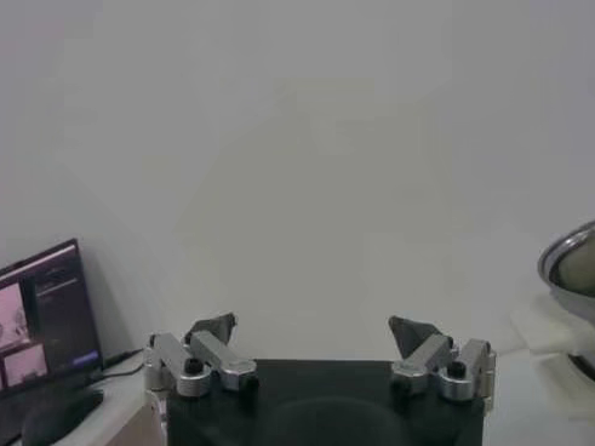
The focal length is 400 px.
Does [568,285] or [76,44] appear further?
[76,44]

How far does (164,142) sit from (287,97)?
23.8cm

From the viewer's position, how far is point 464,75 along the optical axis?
24.13 inches

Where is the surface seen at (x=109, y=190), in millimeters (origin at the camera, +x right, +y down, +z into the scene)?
(-353, -60, 747)

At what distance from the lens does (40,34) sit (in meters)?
0.740

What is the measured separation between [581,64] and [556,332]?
18.70 inches

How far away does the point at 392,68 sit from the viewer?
0.632 m

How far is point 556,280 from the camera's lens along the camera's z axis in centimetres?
36.4

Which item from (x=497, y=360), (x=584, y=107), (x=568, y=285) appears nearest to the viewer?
(x=568, y=285)

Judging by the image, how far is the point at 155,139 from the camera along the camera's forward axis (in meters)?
0.720

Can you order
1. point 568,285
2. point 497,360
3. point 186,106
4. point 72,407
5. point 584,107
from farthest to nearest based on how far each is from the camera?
point 186,106 > point 497,360 > point 584,107 > point 72,407 > point 568,285

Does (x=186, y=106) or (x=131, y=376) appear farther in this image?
(x=186, y=106)

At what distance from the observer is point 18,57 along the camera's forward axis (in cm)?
75.2

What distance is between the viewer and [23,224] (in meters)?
0.791

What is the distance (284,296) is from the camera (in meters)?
0.703

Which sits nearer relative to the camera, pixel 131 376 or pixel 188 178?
pixel 131 376

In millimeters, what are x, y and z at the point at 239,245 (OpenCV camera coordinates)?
(-103, 40, 710)

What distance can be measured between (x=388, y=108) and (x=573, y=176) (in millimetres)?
298

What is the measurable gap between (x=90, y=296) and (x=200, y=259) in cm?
21.7

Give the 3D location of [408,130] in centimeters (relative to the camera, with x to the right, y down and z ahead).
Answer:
(17.8, -14.8, 63.7)

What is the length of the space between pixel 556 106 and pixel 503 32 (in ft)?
0.448

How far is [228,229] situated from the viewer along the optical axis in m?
0.711

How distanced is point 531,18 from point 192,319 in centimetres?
74.2
